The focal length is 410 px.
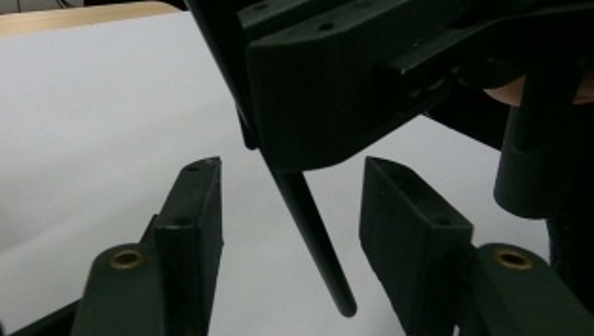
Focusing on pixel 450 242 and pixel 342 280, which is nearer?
pixel 450 242

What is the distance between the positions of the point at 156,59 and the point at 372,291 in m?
0.312

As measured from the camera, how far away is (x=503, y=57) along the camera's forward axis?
6.5 centimetres

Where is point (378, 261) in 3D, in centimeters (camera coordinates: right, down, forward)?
(2.1, 2.5, 11.2)

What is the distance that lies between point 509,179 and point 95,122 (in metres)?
0.277

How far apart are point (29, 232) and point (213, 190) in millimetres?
163

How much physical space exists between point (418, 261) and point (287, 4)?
59 mm

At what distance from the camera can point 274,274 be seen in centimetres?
24.3

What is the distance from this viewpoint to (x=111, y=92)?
13.51 inches

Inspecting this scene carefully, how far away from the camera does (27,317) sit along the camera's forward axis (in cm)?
17.5

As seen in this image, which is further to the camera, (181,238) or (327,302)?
(327,302)

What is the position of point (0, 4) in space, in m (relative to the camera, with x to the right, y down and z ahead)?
(-1.351, -0.746, 1.742)

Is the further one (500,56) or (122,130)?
(122,130)

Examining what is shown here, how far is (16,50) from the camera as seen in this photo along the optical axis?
35.0cm

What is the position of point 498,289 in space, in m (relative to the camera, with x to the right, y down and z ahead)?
(0.034, 0.021, 0.074)

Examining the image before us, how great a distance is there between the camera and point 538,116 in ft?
0.283

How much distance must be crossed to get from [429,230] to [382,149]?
307mm

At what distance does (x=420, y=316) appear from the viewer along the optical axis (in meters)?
0.092

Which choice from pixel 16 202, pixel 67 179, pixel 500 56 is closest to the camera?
pixel 500 56

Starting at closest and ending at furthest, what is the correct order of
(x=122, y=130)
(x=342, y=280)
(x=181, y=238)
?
(x=181, y=238)
(x=342, y=280)
(x=122, y=130)

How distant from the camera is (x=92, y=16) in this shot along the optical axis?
504mm

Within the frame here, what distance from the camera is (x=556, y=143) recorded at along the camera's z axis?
0.132 metres

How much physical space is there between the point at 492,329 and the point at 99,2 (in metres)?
1.537
